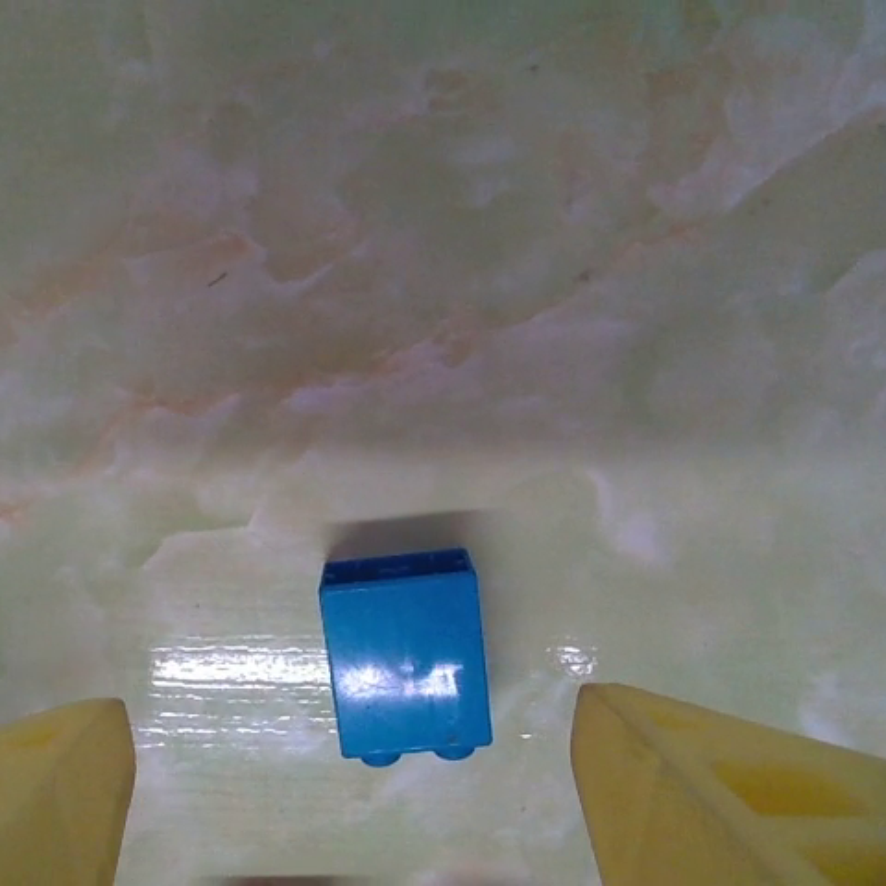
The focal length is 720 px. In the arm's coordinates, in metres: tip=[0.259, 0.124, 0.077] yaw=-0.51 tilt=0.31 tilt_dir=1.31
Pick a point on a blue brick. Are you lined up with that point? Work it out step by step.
Blue brick: at (403, 656)
Where the gripper would land: (369, 593)
Gap right in the picture ≈ 0.006 m
Gap up in the picture ≈ -0.013 m
Picture right, in the arm's axes = (cos(yaw), sin(yaw)) = (cos(-0.51), sin(-0.51)) = (0.873, -0.488)
Picture up, in the arm's axes = (-sin(yaw), cos(yaw)) = (0.488, 0.873)
Move = gap right × picture right + gap up × picture up = 0.006 × (0.873, -0.488) + (-0.013) × (0.488, 0.873) = (-0.001, -0.014) m
Target = tip + move = (0.259, 0.124) + (-0.001, -0.014) = (0.258, 0.110) m
Length of the move = √((-0.001)² + (-0.014)²) = 0.014 m
Lined up (within 0.02 m)? 0.014 < 0.02, so yes
